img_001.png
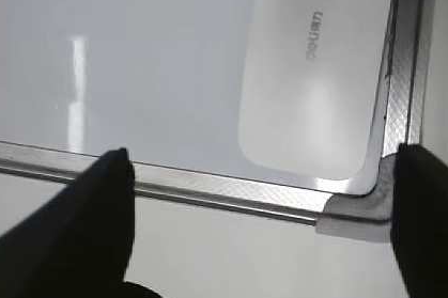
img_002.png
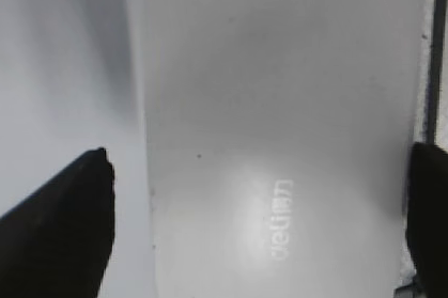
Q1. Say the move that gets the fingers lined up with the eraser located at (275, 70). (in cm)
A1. 0.4 cm right / 2.3 cm up

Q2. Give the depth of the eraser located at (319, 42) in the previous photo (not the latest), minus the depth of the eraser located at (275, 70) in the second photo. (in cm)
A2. 12.4 cm

